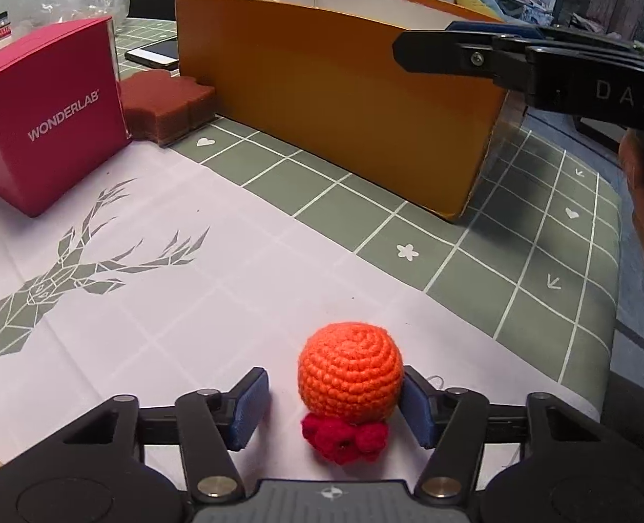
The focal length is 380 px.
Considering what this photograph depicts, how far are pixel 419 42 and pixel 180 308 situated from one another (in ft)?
0.551

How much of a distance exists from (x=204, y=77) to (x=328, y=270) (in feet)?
0.765

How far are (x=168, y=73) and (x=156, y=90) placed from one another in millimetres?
48

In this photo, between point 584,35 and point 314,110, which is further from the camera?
point 314,110

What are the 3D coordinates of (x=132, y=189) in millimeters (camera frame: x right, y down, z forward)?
(-139, -54, 254)

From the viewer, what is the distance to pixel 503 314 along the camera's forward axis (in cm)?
20.3

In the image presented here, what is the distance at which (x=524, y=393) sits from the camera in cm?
16.9

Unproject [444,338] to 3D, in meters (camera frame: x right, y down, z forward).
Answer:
(0.064, 0.040, 0.190)

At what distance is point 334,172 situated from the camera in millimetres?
280

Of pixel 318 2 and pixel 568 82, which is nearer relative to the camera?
pixel 568 82

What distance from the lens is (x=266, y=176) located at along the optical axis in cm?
27.1

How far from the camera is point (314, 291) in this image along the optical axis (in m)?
0.204

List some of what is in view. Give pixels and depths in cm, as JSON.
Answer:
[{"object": "phone", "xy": [154, 50], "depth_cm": 45.9}, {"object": "orange box", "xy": [330, 80], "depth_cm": 24.9}, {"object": "orange crocheted ball", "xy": [350, 372], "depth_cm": 11.8}]

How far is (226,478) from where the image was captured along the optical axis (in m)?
0.060

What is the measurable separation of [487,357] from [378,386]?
0.095m

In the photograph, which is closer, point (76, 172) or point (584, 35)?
point (584, 35)

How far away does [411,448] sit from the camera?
0.149 meters

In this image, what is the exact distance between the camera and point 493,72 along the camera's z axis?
0.366ft
